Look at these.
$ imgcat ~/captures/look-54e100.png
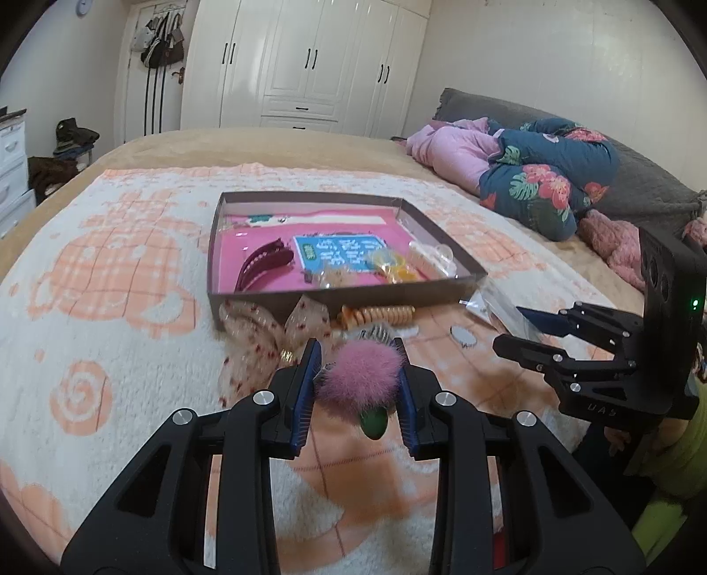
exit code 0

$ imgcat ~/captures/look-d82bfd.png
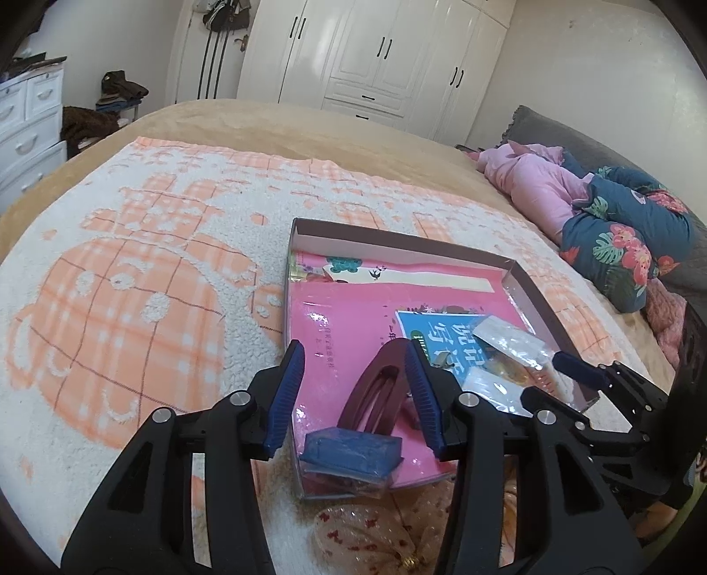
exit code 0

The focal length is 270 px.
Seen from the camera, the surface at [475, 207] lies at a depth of 0.602 meters.
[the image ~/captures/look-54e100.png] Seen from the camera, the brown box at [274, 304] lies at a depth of 0.205 meters.
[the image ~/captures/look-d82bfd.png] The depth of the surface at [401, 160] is 0.755 meters.
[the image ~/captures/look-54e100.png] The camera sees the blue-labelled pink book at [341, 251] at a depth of 0.335 meters.
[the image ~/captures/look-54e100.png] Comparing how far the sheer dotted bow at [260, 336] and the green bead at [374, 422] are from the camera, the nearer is the green bead.
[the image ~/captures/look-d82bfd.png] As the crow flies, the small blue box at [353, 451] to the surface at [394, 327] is 0.135 meters.
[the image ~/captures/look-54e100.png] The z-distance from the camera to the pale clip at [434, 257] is 0.324 meters.
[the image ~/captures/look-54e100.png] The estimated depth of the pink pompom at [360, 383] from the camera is 0.088 meters.
